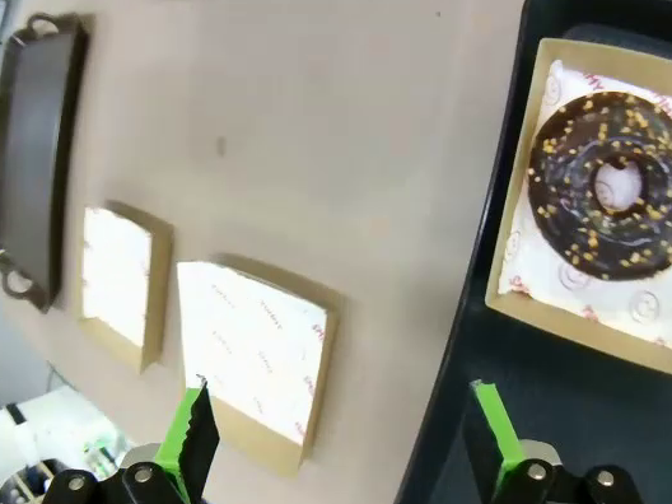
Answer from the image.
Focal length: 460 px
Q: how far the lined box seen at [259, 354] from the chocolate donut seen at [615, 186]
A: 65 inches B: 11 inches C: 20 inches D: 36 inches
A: B
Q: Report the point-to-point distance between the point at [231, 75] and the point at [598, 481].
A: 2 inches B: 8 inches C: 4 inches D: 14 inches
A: D
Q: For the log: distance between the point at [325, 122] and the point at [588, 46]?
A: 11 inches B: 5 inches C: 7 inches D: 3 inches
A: C
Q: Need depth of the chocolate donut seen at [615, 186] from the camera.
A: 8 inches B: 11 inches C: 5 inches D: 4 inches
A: A
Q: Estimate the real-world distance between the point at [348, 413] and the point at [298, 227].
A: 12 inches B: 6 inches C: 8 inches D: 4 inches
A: B
